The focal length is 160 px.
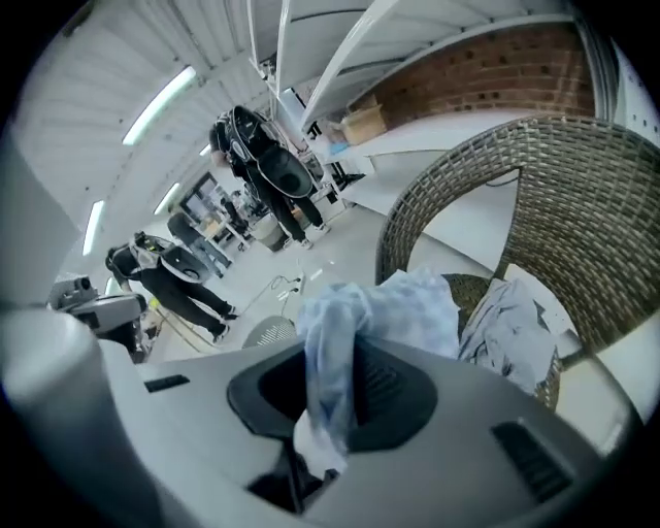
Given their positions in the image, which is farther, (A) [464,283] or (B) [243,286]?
(B) [243,286]

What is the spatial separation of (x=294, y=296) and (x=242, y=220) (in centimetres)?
289.0

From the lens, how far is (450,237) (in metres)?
0.620

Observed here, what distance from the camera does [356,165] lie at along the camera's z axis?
2.227 meters

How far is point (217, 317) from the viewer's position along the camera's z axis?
137.7 cm

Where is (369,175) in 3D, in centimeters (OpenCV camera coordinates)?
(41.6, -103.0, 171.7)

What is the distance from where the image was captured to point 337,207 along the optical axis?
182.1 cm

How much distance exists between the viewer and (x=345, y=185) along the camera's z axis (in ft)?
7.509

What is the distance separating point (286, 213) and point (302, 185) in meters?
0.355

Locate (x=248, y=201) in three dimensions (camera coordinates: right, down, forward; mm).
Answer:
(-2357, -1621, 3759)

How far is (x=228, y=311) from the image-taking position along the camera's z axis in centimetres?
153.8

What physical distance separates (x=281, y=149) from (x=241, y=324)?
1.570m

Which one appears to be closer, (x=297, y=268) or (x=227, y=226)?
(x=297, y=268)

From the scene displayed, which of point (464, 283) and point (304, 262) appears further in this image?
point (304, 262)

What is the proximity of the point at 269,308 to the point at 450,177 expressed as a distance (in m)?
1.390

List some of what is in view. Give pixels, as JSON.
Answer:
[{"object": "grey garment", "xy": [512, 330]}, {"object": "chair", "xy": [578, 206]}]

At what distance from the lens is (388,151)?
58.6cm

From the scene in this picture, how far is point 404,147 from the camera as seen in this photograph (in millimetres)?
497
